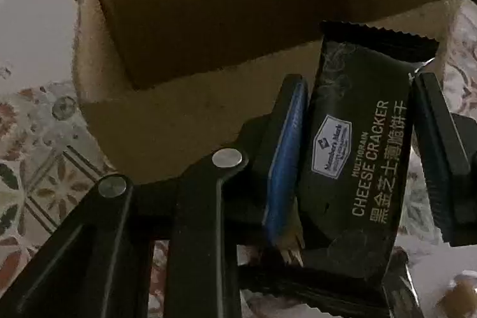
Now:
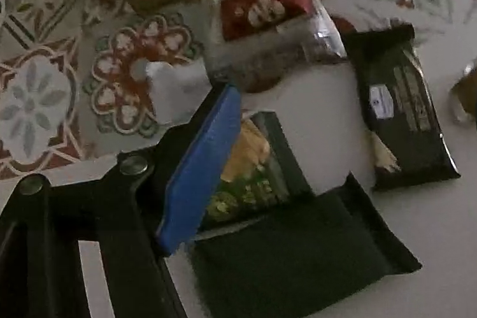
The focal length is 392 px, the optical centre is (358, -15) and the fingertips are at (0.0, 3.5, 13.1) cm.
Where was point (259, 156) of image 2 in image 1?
out of view
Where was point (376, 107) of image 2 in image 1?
out of view
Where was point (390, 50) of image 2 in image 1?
[390, 278]
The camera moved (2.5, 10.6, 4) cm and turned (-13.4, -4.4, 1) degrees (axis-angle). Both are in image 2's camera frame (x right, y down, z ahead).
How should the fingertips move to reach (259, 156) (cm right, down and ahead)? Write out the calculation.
Same point in image 1: out of view, so can't triangulate
Estimated depth ≈ 16.2 cm
Right of the camera ≈ -4.5 cm
Down from the camera ≈ 7.7 cm
From the fingertips = (right, down, depth) − fingertips = (-4.5, 7.7, 16.2) − (0.0, 3.5, 13.1) = (-4.5, 4.2, 3.1) cm
Between the fingers? no
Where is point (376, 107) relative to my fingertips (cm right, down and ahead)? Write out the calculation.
Same point in image 1: out of view, so can't triangulate
Estimated depth ≈ 17.8 cm
Right of the camera ≈ 0.8 cm
Down from the camera ≈ 5.7 cm
From the fingertips = (right, down, depth) − fingertips = (0.8, 5.7, 17.8) − (0.0, 3.5, 13.1) = (0.8, 2.2, 4.7) cm
Between the fingers? no
